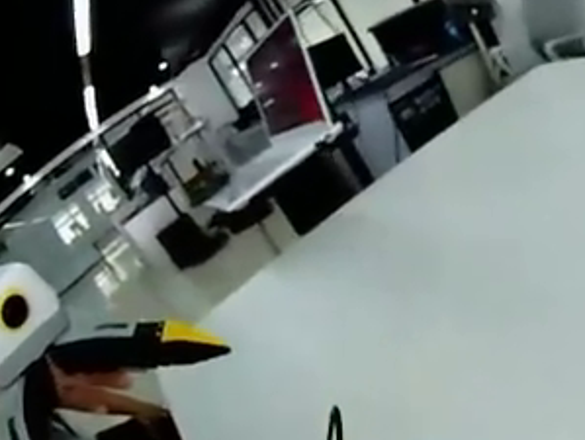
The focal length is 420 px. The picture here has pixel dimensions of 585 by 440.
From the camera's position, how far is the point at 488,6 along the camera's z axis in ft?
6.769

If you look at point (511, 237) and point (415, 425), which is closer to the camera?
point (415, 425)

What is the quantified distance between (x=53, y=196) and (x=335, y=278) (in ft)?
18.523

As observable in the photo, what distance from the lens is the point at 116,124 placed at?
5.323 meters

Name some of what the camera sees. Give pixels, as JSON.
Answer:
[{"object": "ring", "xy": [337, 439]}]

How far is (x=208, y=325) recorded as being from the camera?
22.70 inches

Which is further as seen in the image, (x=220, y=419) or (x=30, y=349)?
(x=220, y=419)

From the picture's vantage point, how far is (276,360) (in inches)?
16.03

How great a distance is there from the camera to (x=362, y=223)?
603 mm

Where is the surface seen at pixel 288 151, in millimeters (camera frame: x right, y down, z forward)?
(-9, -135, 810)

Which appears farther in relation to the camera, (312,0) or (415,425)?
(312,0)

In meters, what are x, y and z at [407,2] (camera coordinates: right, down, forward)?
(1.000, -2.048, 3.369)

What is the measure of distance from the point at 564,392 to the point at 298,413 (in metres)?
0.211

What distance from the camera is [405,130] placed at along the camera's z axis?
2170mm

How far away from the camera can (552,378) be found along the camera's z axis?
0.212m

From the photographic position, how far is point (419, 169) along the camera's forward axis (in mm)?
684

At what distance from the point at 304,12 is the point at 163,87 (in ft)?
7.603

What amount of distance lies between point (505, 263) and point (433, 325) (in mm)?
94
